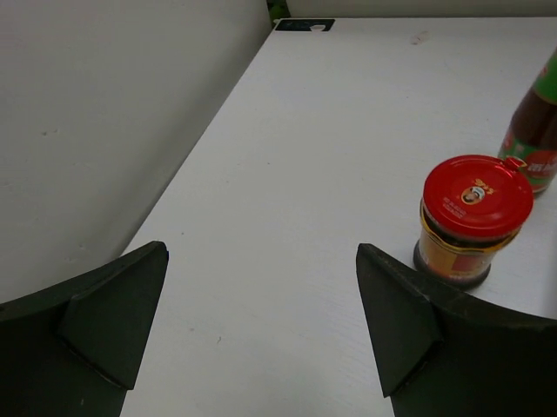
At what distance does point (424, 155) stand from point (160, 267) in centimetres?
36.3

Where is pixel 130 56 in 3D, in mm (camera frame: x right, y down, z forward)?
(-187, -207, 448)

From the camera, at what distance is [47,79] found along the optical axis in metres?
0.373

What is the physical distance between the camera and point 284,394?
0.319 m

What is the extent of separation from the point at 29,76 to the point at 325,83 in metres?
0.381

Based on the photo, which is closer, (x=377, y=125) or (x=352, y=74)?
(x=377, y=125)

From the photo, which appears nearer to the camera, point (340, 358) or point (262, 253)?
point (340, 358)

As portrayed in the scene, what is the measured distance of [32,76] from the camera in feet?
1.180

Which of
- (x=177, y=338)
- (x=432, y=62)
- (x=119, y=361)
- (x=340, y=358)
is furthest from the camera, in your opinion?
(x=432, y=62)

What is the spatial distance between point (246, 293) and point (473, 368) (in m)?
0.334

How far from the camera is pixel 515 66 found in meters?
0.439

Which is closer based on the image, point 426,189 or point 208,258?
point 426,189

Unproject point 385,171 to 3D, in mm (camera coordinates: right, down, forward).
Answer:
(137, -49, 414)

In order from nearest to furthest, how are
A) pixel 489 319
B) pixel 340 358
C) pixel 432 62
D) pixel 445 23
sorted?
pixel 489 319, pixel 340 358, pixel 432 62, pixel 445 23

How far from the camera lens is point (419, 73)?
47.9cm

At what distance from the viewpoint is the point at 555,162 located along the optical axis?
0.963 ft

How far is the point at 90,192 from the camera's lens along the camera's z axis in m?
0.458

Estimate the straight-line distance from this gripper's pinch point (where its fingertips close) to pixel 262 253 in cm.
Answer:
25.6

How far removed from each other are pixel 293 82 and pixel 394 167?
0.231m

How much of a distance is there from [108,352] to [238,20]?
63.1 cm

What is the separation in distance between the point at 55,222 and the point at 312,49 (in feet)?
1.554

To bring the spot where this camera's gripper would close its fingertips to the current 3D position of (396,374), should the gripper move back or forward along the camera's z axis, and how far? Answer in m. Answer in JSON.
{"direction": "back", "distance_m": 0.049}

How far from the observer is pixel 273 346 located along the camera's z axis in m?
0.345

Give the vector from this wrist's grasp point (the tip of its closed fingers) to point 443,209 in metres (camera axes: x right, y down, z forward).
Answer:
(0.120, -0.018, 0.078)

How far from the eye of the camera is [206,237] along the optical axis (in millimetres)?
438

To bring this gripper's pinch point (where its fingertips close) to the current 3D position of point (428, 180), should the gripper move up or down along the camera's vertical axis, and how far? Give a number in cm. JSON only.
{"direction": "up", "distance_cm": 3.9}

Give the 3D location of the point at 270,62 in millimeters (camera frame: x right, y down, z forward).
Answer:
(-3, -261, 592)
